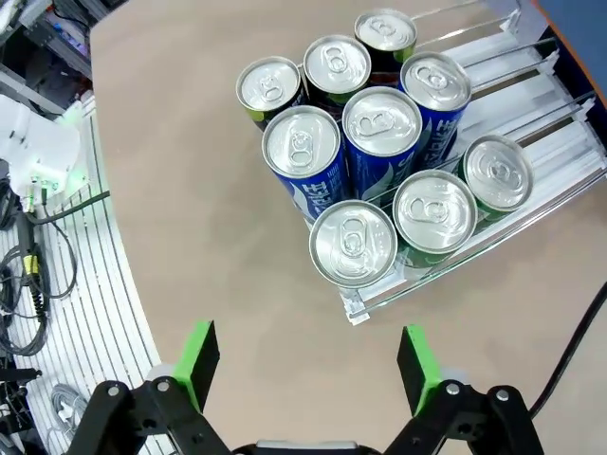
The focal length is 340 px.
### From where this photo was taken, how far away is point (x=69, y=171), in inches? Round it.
23

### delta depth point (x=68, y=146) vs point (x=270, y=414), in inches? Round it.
9

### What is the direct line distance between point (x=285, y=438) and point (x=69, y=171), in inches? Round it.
25

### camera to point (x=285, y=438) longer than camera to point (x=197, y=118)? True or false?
False

